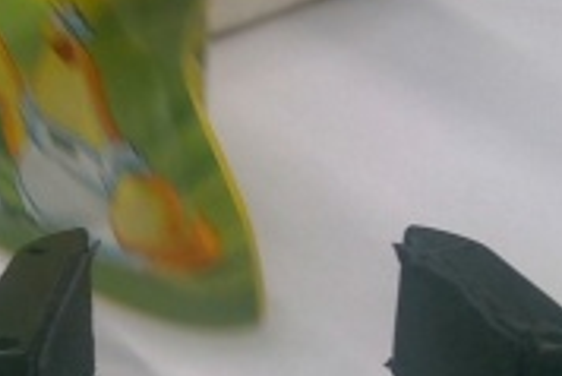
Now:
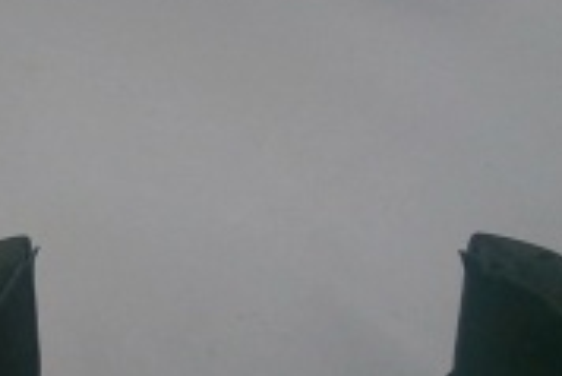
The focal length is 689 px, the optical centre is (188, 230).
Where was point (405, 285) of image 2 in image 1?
out of view
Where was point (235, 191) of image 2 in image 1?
[362, 344]
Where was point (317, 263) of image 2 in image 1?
out of view
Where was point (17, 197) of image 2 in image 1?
[141, 345]
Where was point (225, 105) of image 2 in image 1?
[345, 248]
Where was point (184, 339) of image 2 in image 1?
out of view
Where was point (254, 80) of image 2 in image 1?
[372, 220]
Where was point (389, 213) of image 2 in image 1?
hidden
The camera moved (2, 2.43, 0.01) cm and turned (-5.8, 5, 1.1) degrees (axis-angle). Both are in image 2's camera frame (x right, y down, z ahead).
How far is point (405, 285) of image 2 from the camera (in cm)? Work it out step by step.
Match in image 1: out of view, so can't triangulate
Estimated depth ~ 19.0 cm
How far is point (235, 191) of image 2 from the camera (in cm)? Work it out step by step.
Match in image 1: (362, 344)
Lens distortion: small
With the camera's turn undone = (362, 344) rotated by (5.8, -5, -1.1) degrees = (299, 269)
Disparity in y = 269 - 191 = 78 px
Pixels from centre = 269 - 230 = 39 px
Depth = (focal length * move down - pixels from centre * move ahead) / disparity = (689 * 2.43 - 39 * 0.01) / 78 = (1674.27 - 0.39) / 78 = 1673.88 / 78 = 21.5 cm
